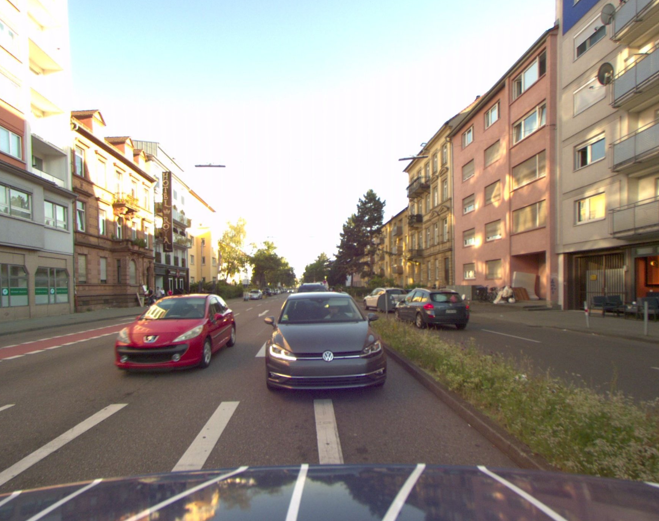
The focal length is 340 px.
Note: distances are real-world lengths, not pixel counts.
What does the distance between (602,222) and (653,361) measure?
11.6 meters

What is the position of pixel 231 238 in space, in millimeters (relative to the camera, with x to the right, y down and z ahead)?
(-16593, -3564, 56356)

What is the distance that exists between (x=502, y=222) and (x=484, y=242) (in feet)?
8.59

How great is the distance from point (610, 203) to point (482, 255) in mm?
11669

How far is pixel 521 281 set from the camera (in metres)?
23.7

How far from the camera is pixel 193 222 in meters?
49.5

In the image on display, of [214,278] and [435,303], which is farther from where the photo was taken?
[214,278]

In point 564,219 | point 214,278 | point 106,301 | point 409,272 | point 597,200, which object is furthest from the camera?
point 214,278

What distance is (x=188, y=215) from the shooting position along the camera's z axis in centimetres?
4642

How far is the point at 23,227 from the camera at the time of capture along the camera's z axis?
17756 mm

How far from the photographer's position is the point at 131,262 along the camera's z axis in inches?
1126

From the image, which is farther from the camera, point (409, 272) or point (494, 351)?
point (409, 272)

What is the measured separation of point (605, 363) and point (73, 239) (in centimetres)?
2798

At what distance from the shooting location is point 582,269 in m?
19.5

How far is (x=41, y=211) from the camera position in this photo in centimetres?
1916

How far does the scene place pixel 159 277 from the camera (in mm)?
37092

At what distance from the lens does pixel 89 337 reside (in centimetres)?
1231

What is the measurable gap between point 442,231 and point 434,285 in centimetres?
556

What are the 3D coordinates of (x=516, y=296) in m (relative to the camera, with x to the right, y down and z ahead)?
(12.01, 2.49, 23.29)

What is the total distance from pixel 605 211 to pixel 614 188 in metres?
1.13

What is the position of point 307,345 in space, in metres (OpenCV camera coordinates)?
(-0.34, 1.22, 4.82)

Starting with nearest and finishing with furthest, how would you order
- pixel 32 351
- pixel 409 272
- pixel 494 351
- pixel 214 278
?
pixel 494 351 → pixel 32 351 → pixel 409 272 → pixel 214 278

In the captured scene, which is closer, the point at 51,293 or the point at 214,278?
the point at 51,293
